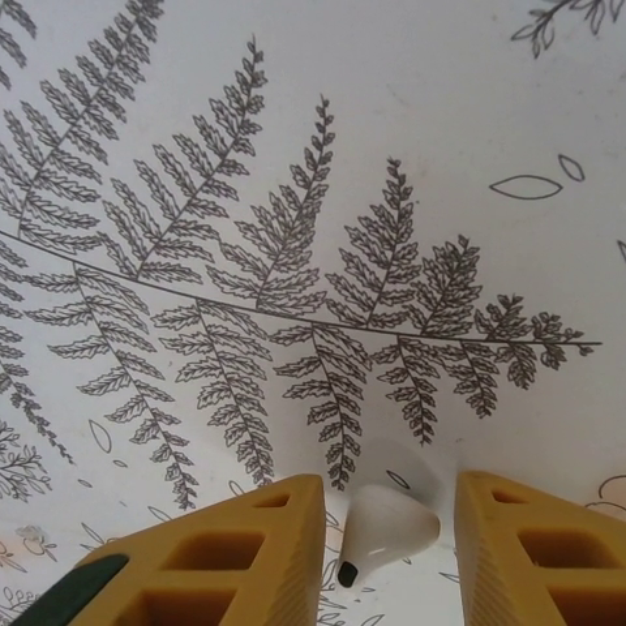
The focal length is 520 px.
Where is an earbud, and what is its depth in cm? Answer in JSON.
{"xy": [390, 527], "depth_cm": 8.9}
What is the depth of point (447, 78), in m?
0.068
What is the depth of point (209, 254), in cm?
8.6
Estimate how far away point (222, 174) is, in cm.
8.0
